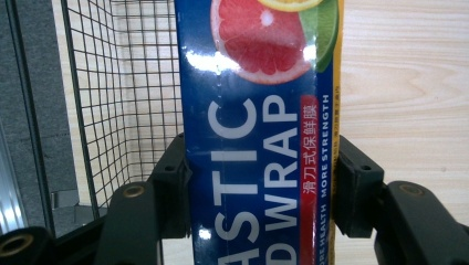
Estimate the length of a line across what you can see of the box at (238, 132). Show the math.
Actual size ≈ 4.7 cm
Opposite edges: (185, 132), (337, 132)
Apparent size = 337 − 185 = 152 px
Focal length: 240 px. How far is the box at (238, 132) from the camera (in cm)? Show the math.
Distance from the camera = focal length × actual size / apparent size = 240 × 4.7 / 152 = 7.4 cm
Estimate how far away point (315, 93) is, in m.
0.069
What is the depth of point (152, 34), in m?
0.227
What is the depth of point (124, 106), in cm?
23.7
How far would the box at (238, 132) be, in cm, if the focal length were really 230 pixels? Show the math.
Distance from the camera = focal length × actual size / apparent size = 230 × 4.7 / 152 = 7.1 cm
